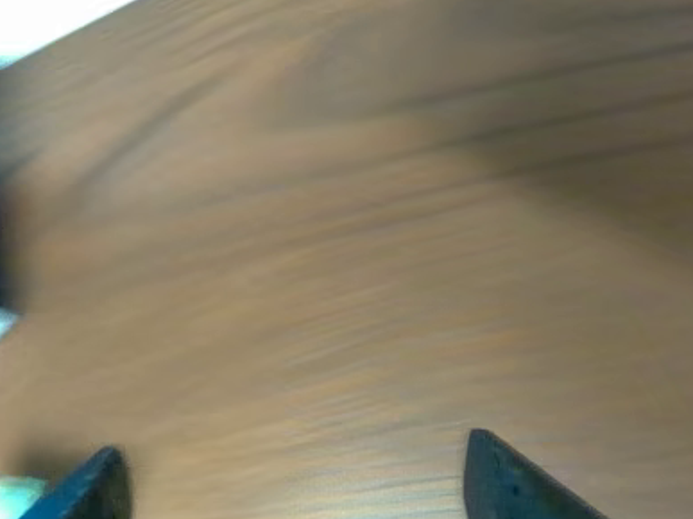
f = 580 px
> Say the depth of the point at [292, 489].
23.7 cm.
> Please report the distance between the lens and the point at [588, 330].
21.6 cm.
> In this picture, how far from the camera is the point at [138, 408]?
26.3 cm.
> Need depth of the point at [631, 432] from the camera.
20.8 cm.
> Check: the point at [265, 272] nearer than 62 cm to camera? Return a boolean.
True
